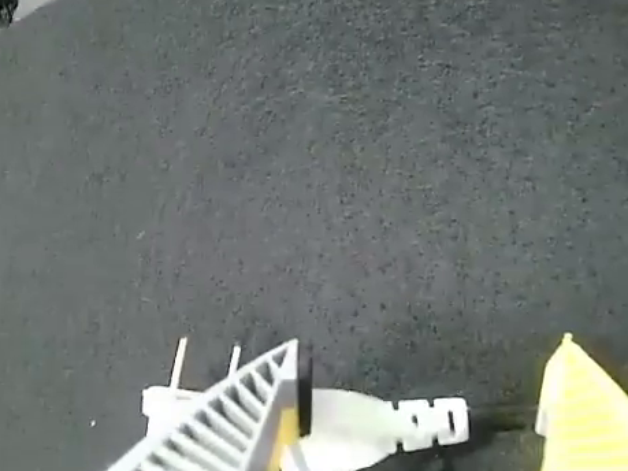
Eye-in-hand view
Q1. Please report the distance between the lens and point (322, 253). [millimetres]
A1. 146 millimetres

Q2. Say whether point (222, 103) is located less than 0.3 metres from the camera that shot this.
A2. yes

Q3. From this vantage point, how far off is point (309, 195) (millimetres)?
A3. 152 millimetres

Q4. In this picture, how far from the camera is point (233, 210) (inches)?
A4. 6.4 inches

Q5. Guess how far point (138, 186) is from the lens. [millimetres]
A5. 179 millimetres

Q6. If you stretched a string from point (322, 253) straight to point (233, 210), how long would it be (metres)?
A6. 0.029 metres

